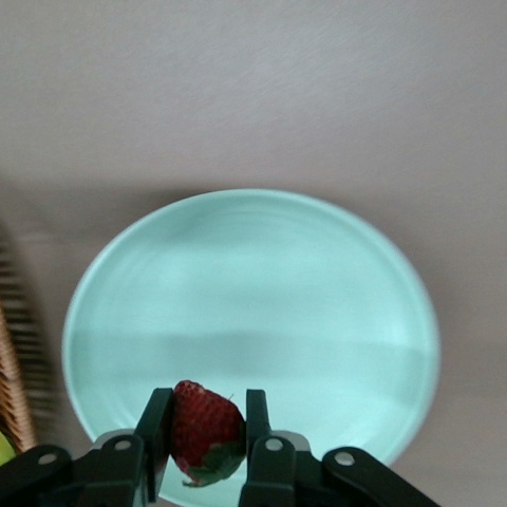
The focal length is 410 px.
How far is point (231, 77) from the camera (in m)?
0.202
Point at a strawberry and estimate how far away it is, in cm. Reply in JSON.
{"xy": [207, 425], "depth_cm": 14.3}
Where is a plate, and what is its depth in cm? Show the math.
Position in the image: (233, 290)
Edge pixels: (70, 304), (437, 336)
Apparent size = √((437 − 70)² + (336 − 304)²) = 368 px
Actual size ≈ 19.2 cm
Distance = focal length × actual size / apparent size = 410 × 19.2 / 368 = 21.4 cm
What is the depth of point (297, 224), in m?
0.215
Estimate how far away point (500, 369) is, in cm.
24.4
